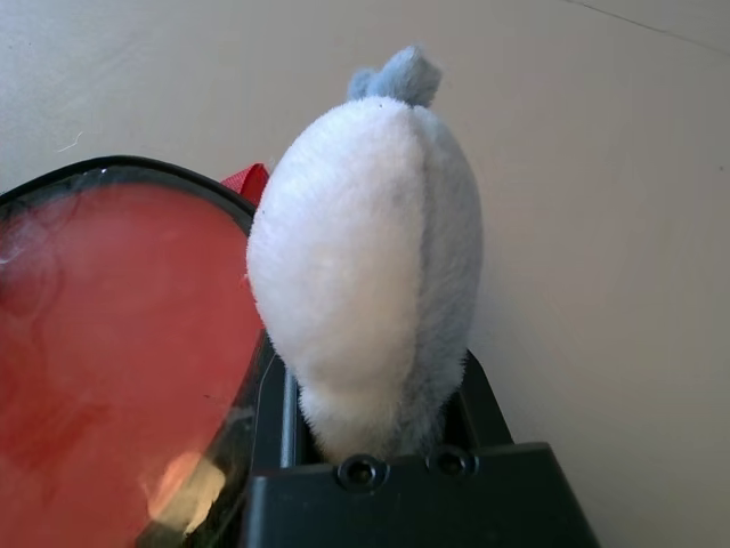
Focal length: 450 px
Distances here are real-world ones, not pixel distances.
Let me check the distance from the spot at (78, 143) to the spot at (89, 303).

11.7 cm.

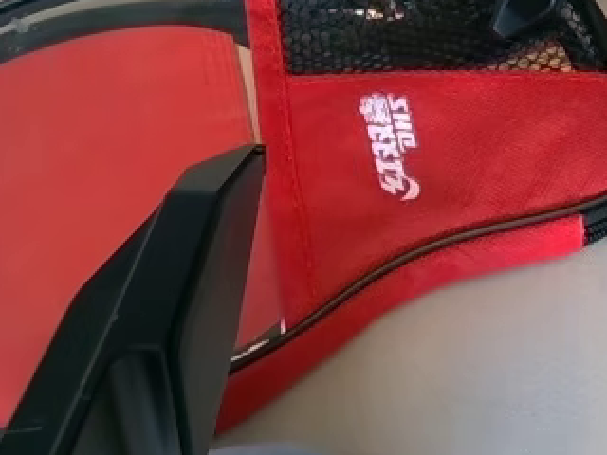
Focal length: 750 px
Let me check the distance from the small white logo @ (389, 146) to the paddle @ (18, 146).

13.0 cm.

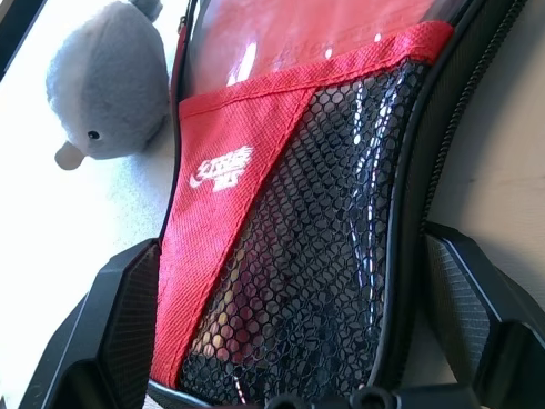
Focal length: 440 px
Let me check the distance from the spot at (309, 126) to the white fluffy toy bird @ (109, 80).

11.8 cm.

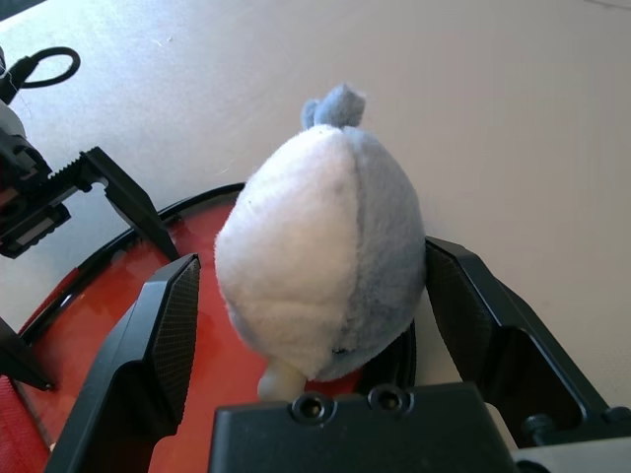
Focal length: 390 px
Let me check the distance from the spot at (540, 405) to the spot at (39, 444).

20.2 cm.

